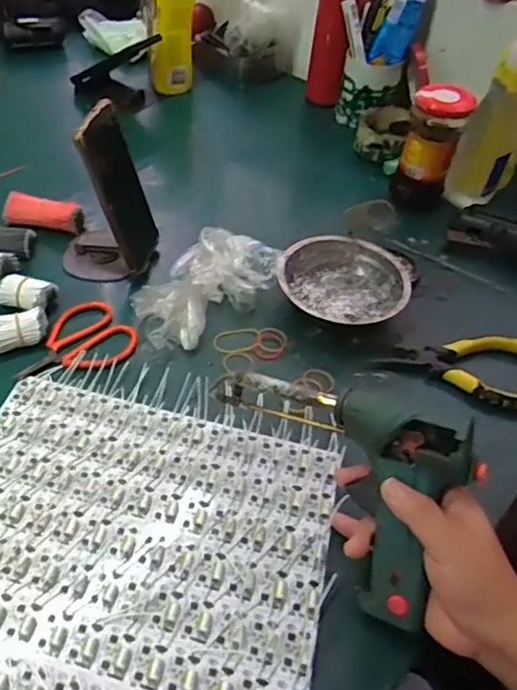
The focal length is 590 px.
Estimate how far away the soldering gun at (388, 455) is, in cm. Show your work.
Opposite edges: (219, 379), (470, 483)
True size: about 18.9 cm
Apparent size = sqrt((470 - 219)^2 + (483 - 379)^2) = 272 px
Depth = focal length * true size / apparent size = 590 * 18.9 / 272 = 41.0 cm
